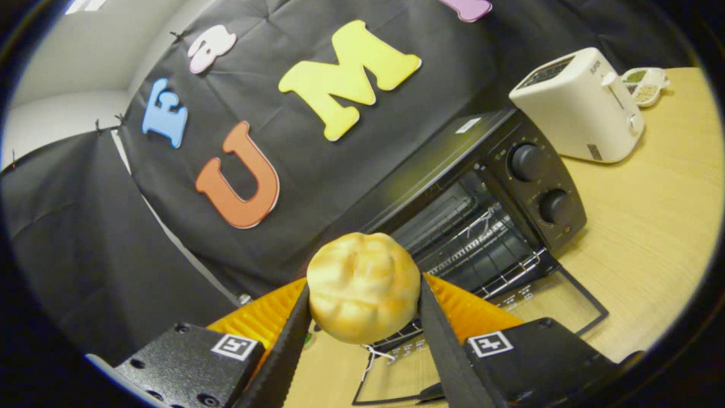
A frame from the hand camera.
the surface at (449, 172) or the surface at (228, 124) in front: the surface at (449, 172)
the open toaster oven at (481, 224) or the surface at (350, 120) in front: the open toaster oven at (481, 224)
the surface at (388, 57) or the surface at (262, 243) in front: the surface at (388, 57)
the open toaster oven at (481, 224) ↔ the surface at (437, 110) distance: 14.3 inches
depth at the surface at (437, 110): 21.8 inches
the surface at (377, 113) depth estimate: 23.7 inches
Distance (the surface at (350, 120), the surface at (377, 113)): 3.0 inches
